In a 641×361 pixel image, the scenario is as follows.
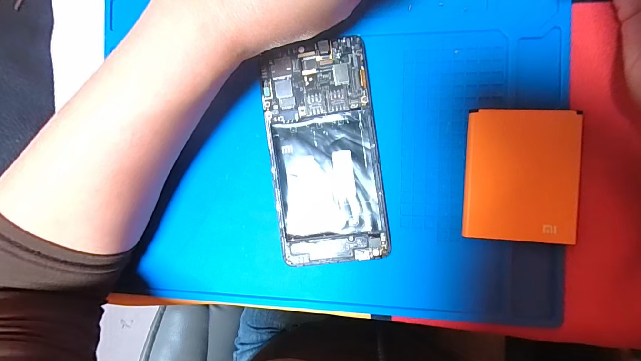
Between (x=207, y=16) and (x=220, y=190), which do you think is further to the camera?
(x=220, y=190)

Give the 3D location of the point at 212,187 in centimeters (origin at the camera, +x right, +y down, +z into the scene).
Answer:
(-7.9, 0.5, 22.5)

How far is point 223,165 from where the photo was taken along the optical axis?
22.2cm

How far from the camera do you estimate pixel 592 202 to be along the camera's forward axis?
7.40 inches

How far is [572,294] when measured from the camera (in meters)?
0.190

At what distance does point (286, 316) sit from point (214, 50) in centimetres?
36.2

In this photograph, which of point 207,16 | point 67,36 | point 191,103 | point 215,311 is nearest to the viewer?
point 207,16

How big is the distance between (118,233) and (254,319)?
0.307 meters

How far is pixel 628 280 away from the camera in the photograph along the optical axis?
0.609ft

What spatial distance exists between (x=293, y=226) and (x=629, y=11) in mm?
236

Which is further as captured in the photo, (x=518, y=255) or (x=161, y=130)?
(x=518, y=255)

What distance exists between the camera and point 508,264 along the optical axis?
0.194 meters

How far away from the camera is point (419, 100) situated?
20.3 cm

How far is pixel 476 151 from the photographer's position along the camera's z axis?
192mm

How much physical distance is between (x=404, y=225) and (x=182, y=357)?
40.6 centimetres

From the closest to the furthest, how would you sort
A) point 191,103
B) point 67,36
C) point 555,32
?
1. point 191,103
2. point 555,32
3. point 67,36

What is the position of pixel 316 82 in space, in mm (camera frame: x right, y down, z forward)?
(-3, -65, 203)

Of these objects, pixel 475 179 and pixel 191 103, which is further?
pixel 475 179

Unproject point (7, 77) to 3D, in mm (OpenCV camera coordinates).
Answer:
(-254, -84, 248)

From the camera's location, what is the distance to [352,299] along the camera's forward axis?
21.0 centimetres

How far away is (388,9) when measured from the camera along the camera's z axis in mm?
203

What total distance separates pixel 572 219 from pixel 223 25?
0.227m

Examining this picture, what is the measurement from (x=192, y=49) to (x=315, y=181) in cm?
10.6
